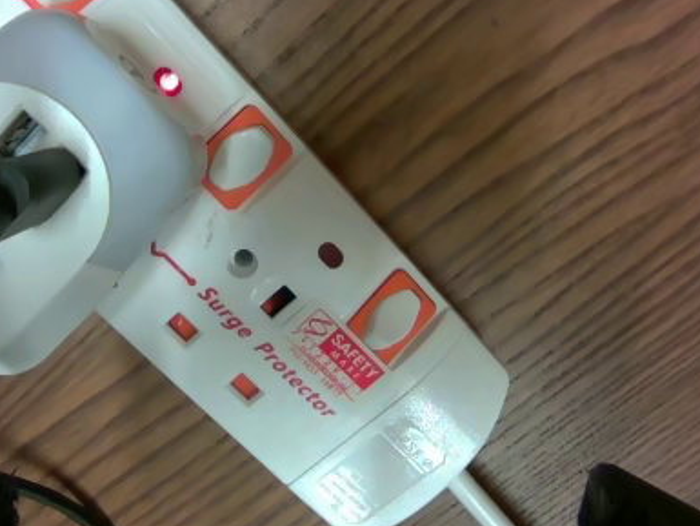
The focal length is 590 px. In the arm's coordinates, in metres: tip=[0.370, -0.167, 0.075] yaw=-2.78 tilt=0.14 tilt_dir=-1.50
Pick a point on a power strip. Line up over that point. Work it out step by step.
Power strip: at (275, 304)
Spot straight below the gripper: (288, 350)
Gap right in the picture ≈ -0.003 m
Gap up in the picture ≈ 0.012 m
Picture right, in the arm's axes = (cos(yaw), sin(yaw)) = (cos(-2.78), sin(-2.78)) = (-0.935, -0.354)
Picture up, in the arm's axes = (-sin(yaw), cos(yaw)) = (0.354, -0.935)
Move = gap right × picture right + gap up × picture up = -0.003 × (-0.935, -0.354) + 0.012 × (0.354, -0.935) = (0.007, -0.010) m
Goal = tip + move = (0.370, -0.167) + (0.007, -0.010) = (0.377, -0.177) m
Length of the move = √(0.007² + (-0.010)²) = 0.012 m
Already lined up (within 0.02 m)? 0.012 < 0.02, so yes
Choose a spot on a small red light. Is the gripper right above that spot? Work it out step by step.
Small red light: at (166, 77)
Spot straight below the gripper: (288, 350)
Gap right in the picture ≈ -0.027 m
Gap up in the picture ≈ 0.065 m
Picture right, in the arm's axes = (cos(yaw), sin(yaw)) = (cos(-2.78), sin(-2.78)) = (-0.935, -0.354)
Picture up, in the arm's axes = (-sin(yaw), cos(yaw)) = (0.354, -0.935)
Move = gap right × picture right + gap up × picture up = -0.027 × (-0.935, -0.354) + 0.065 × (0.354, -0.935) = (0.048, -0.051) m
Goal = tip + move = (0.370, -0.167) + (0.048, -0.051) = (0.418, -0.218) m
Length of the move = √(0.048² + (-0.051)²) = 0.070 m
Lined up (within 0.02 m)? 0.070 ≥ 0.02, so no
